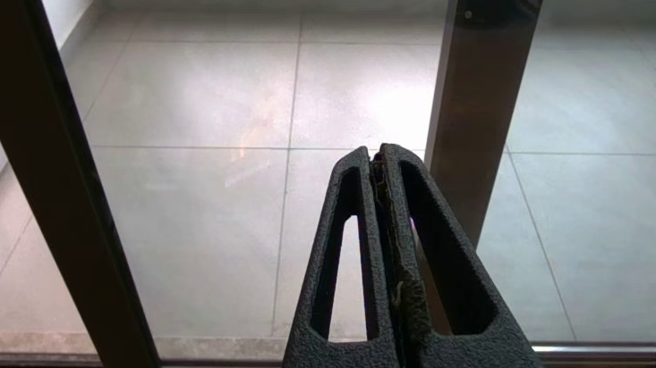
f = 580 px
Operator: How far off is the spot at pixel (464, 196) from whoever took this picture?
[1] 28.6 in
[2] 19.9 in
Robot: 1
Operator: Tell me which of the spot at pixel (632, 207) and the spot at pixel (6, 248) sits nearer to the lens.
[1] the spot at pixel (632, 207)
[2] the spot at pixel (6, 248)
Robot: 1
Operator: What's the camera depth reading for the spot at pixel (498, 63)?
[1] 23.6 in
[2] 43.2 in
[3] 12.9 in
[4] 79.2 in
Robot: 1
